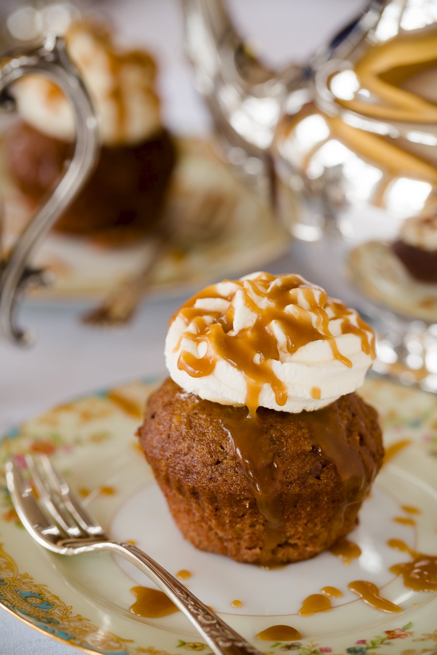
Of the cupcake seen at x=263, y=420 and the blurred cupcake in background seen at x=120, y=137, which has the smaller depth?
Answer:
The cupcake, by the look of it.
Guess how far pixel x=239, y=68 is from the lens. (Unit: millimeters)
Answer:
Looks like 470 millimeters.
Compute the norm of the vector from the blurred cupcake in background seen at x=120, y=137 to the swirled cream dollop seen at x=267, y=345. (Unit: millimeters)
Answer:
That's roughly 212 millimeters.
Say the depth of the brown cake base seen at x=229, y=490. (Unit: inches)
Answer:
It's roughly 12.3 inches from the lens.
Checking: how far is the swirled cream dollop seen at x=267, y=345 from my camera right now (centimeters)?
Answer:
30.9 centimeters.
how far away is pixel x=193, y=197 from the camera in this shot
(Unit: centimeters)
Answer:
I'd say 56.0 centimeters.
